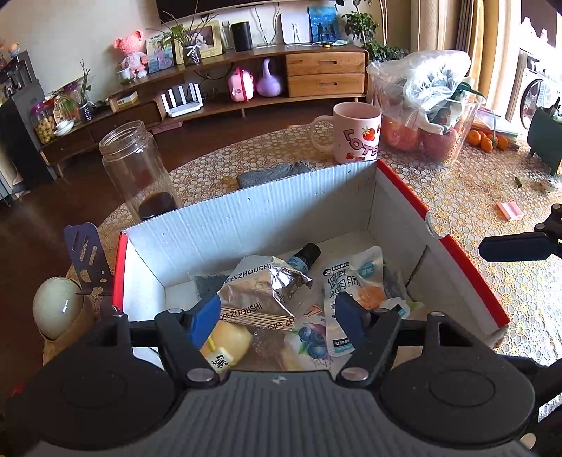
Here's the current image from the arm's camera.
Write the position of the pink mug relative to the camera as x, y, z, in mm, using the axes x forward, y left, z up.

(354, -116, 167)

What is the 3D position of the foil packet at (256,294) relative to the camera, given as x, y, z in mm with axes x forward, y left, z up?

(215, 18, -50)

